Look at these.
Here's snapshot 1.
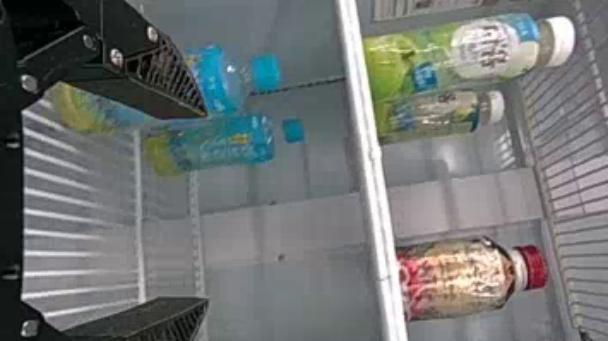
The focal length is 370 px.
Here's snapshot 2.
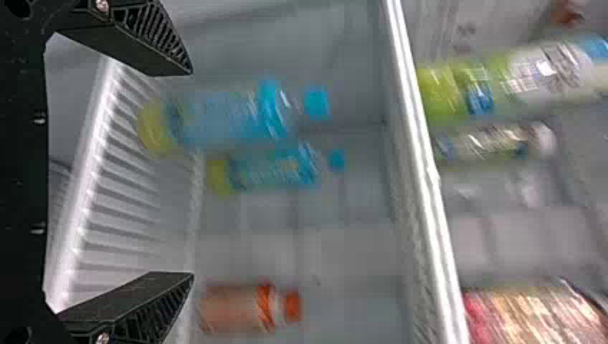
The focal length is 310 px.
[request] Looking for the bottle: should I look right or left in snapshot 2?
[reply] left
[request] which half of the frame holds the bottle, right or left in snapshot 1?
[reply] right
